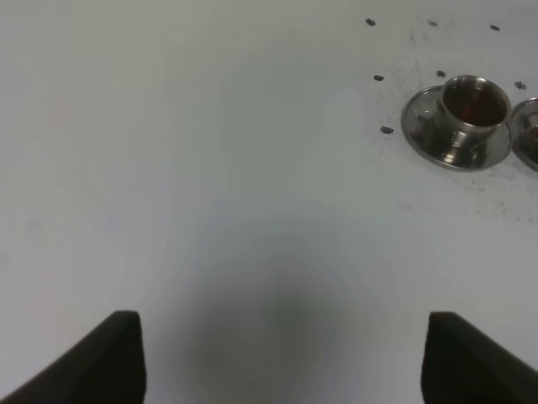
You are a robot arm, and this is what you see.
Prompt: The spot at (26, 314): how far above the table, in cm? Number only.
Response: 0.0

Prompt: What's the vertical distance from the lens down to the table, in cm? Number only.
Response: 32.9

